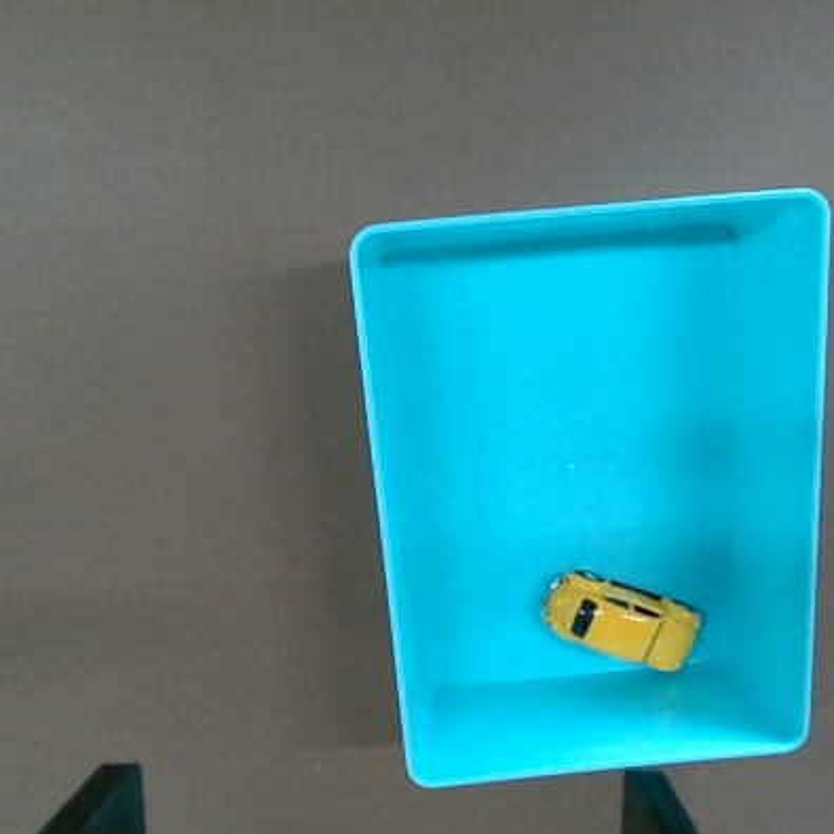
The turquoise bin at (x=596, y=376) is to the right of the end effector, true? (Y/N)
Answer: Y
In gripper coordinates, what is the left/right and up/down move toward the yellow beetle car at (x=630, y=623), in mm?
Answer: right 135 mm / down 69 mm
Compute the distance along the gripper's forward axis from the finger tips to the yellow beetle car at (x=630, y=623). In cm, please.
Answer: ~36.2 cm
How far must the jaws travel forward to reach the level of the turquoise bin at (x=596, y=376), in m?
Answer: ~0.372 m
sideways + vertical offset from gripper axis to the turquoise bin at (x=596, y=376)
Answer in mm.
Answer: right 112 mm / up 90 mm
